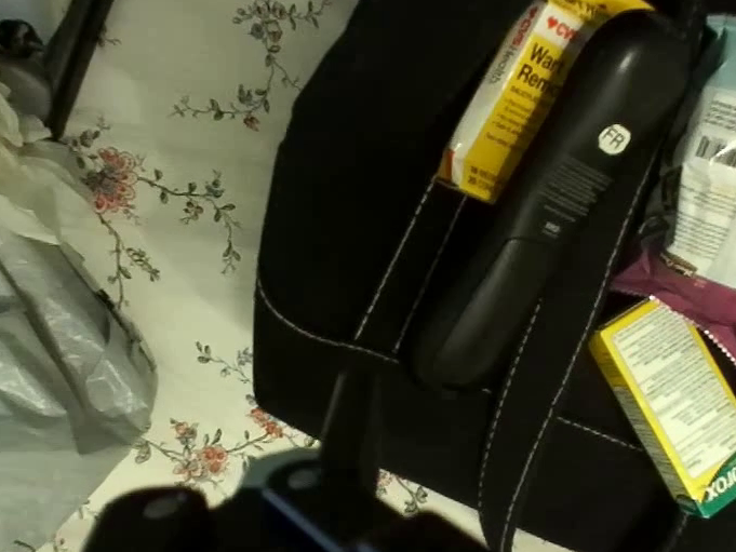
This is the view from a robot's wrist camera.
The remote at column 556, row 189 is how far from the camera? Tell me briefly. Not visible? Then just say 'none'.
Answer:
Approximately 333 millimetres.
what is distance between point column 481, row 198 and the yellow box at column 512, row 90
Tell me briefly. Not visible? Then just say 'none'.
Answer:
Somewhere around 49 millimetres.
